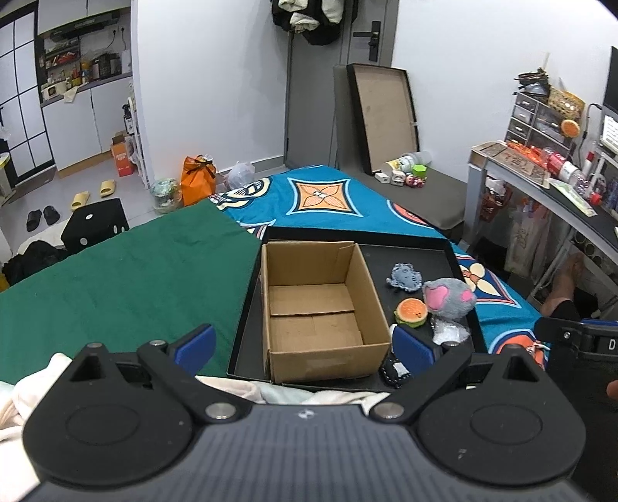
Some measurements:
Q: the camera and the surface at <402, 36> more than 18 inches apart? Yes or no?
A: Yes.
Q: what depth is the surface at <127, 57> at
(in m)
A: 1.776 metres.
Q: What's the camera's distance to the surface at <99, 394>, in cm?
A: 5.3 centimetres.
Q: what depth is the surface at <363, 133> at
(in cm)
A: 90.8 centimetres.
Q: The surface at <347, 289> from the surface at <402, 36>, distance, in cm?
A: 111.0 centimetres.
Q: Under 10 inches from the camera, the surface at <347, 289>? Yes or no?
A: No.
